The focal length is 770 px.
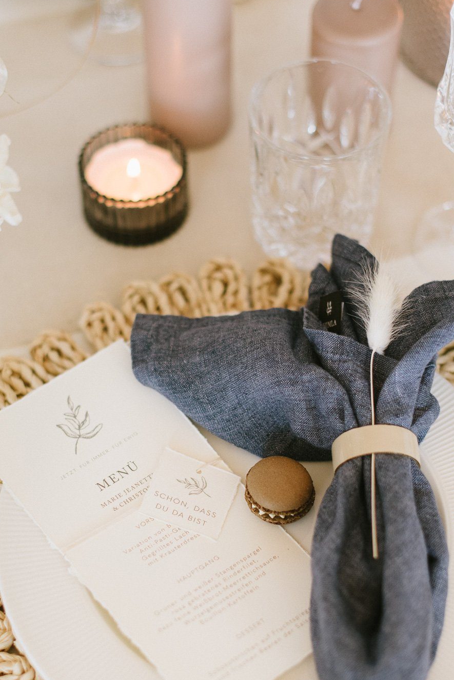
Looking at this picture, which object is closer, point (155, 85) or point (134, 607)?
point (134, 607)

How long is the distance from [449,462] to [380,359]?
0.30ft

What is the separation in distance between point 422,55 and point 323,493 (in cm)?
59

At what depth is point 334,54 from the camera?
0.79 m

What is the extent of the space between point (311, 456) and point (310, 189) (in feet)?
0.88

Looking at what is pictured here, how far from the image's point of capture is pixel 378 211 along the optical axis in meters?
0.82

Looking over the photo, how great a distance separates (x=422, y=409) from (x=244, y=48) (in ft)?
2.01

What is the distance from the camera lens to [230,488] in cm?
56

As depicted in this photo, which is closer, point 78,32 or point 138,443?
point 138,443

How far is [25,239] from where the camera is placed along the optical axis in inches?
31.6

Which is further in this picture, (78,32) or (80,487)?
(78,32)

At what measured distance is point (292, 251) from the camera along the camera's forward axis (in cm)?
77

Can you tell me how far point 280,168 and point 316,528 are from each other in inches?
13.3

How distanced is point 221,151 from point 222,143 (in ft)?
0.04

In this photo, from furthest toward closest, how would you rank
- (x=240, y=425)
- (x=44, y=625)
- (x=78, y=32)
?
(x=78, y=32)
(x=240, y=425)
(x=44, y=625)

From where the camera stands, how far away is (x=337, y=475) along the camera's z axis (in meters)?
0.52

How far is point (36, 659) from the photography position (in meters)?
0.47

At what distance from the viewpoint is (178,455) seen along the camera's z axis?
577 millimetres

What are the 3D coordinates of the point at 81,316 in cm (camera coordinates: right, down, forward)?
(-13, -2, 72)

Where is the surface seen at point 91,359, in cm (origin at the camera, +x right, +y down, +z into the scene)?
(-11, 2, 63)

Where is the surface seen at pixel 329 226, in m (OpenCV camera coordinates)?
(0.10, -0.11, 0.75)

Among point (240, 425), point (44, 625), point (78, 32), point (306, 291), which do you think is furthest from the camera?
point (78, 32)

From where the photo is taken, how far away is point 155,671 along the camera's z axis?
471 millimetres
